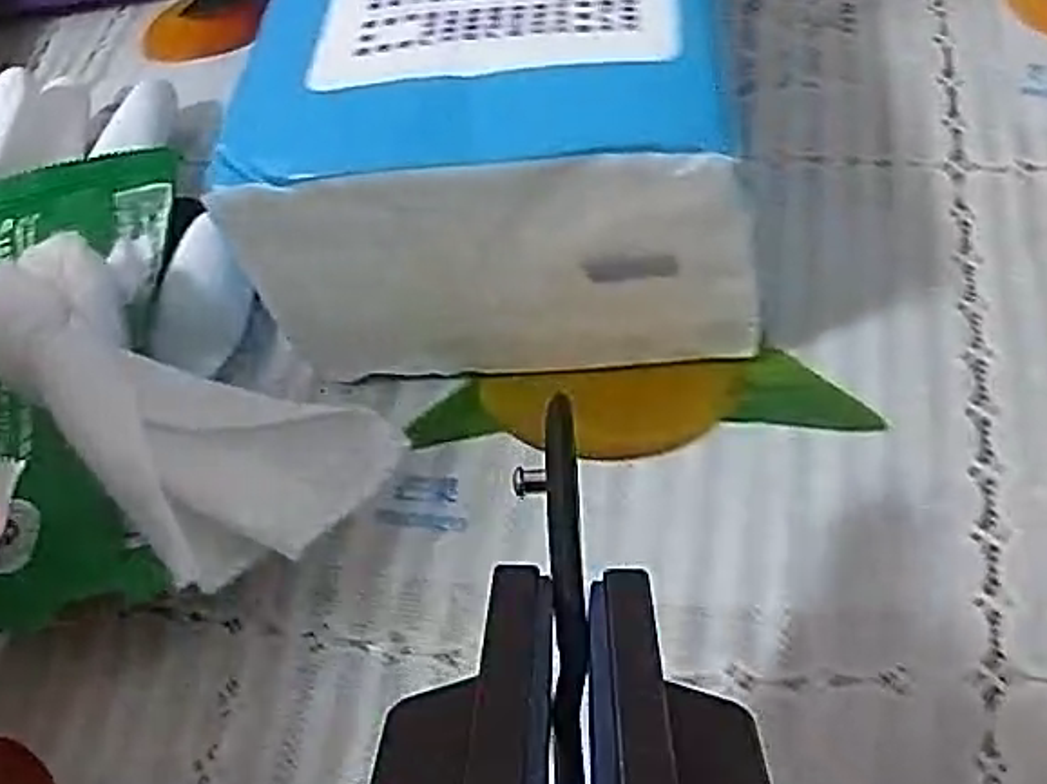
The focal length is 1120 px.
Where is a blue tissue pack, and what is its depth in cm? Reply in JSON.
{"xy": [479, 125], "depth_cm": 17.5}
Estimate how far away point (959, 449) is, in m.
0.185
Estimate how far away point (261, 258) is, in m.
0.188
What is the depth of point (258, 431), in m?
0.188
